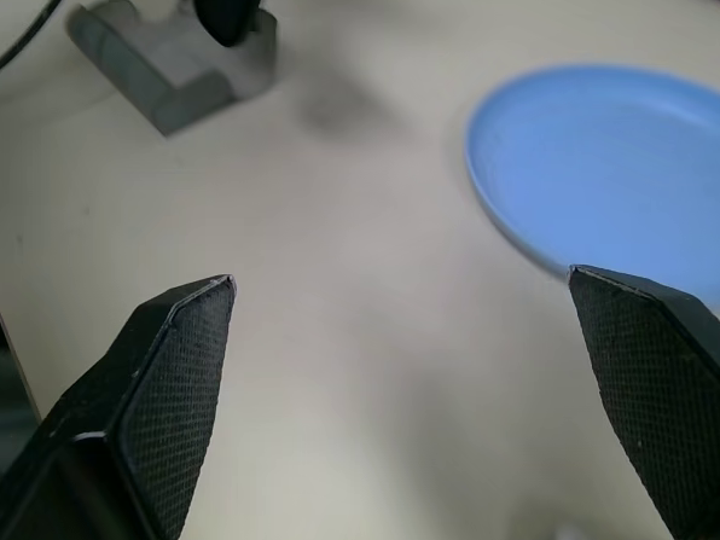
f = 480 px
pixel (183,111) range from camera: 31 centimeters.
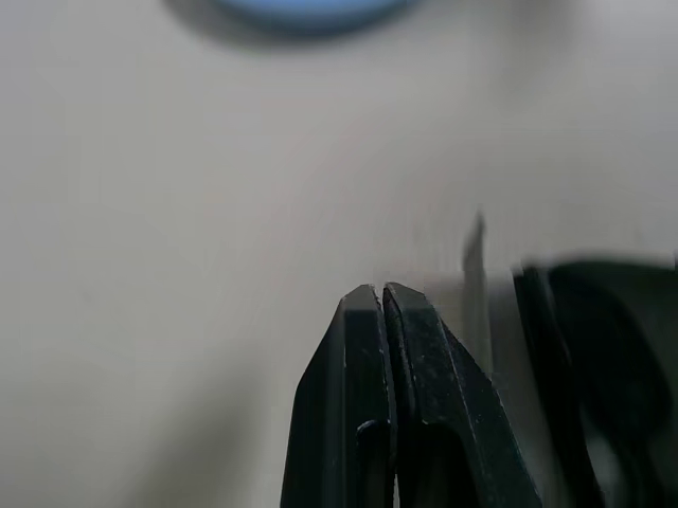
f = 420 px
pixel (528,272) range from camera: 16 centimeters.
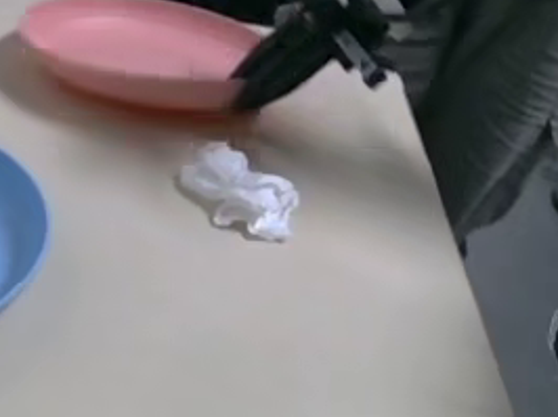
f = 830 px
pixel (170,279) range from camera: 38 centimeters.
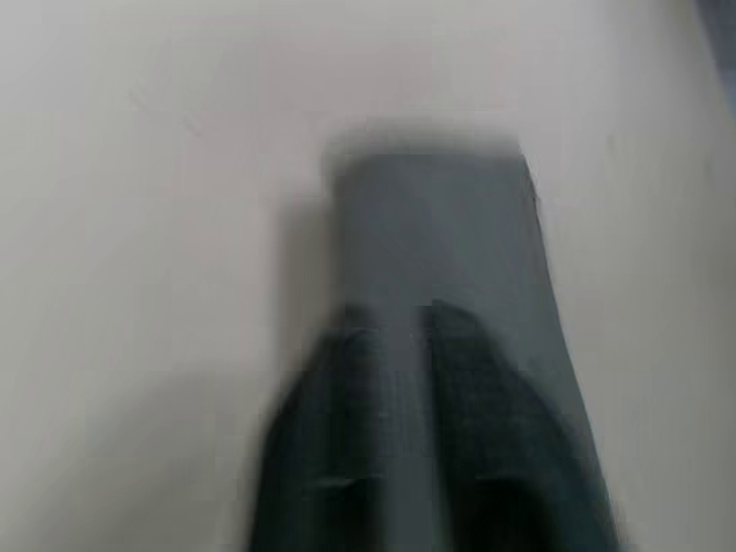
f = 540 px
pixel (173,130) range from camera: 15 centimeters.
